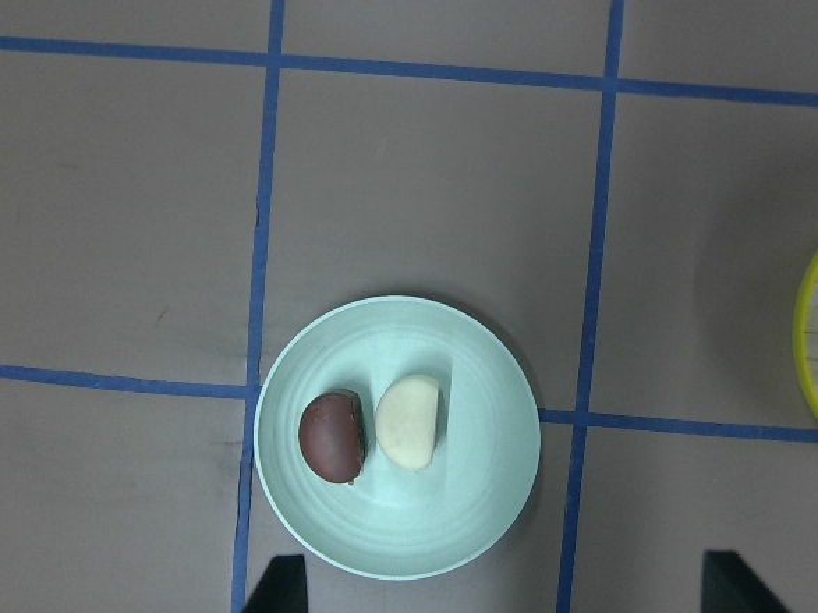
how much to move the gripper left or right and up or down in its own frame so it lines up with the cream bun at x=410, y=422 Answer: Left: 1.5 in; down: 1.1 in.
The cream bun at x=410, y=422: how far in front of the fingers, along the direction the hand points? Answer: 10.6 in.
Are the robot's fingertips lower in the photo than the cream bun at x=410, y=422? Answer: Yes.
